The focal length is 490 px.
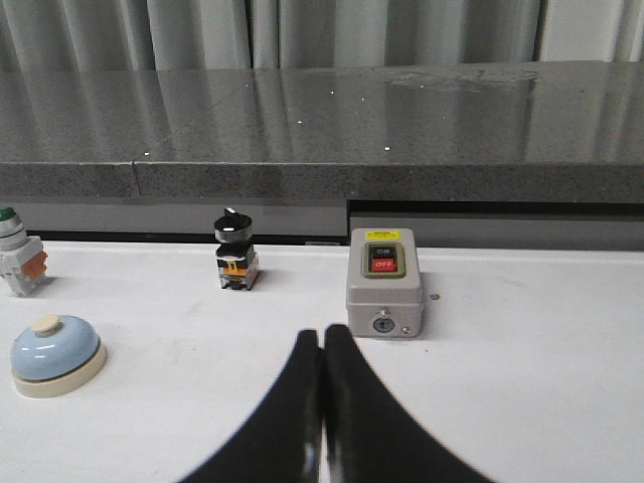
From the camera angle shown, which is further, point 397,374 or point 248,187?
point 248,187

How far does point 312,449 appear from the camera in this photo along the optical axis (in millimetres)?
68

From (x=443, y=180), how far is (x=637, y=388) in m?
0.231

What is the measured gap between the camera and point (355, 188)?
498 millimetres

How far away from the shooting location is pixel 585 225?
0.496 m

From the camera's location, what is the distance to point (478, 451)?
0.301 metres

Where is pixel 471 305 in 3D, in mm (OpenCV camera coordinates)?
(132, 65, 431)

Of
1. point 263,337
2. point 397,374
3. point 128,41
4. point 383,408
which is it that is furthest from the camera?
point 128,41

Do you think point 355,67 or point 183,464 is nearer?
point 183,464

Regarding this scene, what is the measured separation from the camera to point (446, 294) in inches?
17.64

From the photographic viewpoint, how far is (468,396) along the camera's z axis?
33.8cm

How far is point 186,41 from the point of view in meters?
1.104

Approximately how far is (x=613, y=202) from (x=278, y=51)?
2.594 feet

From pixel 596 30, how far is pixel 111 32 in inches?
40.15

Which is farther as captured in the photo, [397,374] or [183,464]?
[397,374]

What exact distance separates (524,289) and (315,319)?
19.1cm

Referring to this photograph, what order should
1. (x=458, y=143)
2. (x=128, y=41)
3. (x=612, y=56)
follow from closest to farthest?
(x=458, y=143)
(x=612, y=56)
(x=128, y=41)

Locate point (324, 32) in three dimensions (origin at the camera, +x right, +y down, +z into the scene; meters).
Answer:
(0.013, -0.431, 1.088)

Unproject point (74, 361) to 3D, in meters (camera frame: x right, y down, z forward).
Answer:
(-0.174, 0.094, 0.357)

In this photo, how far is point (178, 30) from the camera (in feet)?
3.573

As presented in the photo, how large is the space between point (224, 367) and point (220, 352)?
18 mm

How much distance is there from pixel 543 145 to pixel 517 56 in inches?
24.10

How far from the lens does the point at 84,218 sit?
0.566 m
